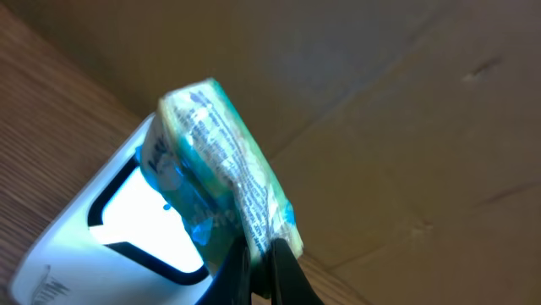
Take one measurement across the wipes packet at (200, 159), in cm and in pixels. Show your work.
True size ~ 6.0 cm
Edges: (161, 99), (264, 257)
Apparent size = sqrt((264 - 161)**2 + (257 - 99)**2) = 189 px
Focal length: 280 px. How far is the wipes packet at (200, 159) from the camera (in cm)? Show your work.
Depth = focal length * true size / apparent size = 280 * 6.0 / 189 = 8.9 cm
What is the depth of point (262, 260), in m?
0.083
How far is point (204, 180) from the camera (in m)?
0.090
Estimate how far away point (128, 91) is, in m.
0.268
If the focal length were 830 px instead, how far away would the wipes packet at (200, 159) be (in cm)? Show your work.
Depth = focal length * true size / apparent size = 830 * 6.0 / 189 = 26.3 cm
